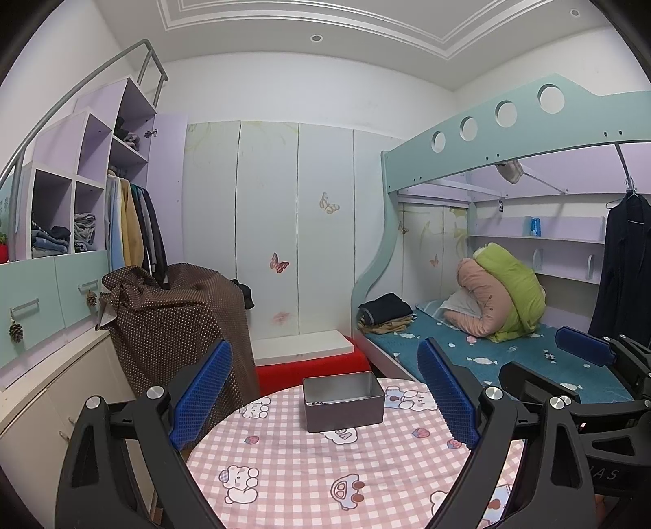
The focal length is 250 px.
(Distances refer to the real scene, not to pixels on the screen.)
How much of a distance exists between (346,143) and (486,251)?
4.102 ft

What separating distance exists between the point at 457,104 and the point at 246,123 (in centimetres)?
208.9

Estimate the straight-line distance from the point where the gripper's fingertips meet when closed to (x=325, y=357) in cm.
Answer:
140.6

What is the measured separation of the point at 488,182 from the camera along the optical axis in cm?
174.3

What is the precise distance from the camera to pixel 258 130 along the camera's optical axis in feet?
4.850

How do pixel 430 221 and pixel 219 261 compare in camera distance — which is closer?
pixel 219 261

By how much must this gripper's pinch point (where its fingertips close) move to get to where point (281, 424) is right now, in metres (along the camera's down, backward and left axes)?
(0.258, -0.286, 0.086)

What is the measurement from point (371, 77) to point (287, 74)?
728 millimetres

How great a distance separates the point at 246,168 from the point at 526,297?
1968 millimetres

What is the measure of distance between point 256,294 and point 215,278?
538 mm

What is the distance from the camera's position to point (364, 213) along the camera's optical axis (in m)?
1.755

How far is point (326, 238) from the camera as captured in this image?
1705 mm

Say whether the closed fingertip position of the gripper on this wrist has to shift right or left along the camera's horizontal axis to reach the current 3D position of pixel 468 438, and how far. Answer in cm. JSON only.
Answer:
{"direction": "right", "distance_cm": 4.6}

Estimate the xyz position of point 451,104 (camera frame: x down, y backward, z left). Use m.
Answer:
(-1.715, -1.918, -1.284)

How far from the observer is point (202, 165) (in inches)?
55.23

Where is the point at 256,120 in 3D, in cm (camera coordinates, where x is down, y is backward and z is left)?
(-104.6, -146.4, 48.2)

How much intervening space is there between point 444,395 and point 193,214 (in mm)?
1676

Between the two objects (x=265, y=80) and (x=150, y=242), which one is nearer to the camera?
(x=150, y=242)

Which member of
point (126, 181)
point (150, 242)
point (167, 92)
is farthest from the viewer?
point (167, 92)

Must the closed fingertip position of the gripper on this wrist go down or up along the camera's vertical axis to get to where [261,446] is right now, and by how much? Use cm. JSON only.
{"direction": "down", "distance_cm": 26.9}

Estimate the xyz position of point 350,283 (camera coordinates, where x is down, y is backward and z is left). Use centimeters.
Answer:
(8.2, -179.4, -16.9)

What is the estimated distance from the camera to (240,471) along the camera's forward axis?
28.8cm

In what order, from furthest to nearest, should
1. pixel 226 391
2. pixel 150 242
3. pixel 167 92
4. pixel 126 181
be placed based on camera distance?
pixel 167 92 → pixel 150 242 → pixel 126 181 → pixel 226 391

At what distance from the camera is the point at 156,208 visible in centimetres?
126.9

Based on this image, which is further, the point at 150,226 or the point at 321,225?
the point at 321,225

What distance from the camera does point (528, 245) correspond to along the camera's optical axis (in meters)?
1.407

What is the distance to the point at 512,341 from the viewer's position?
3.932 ft
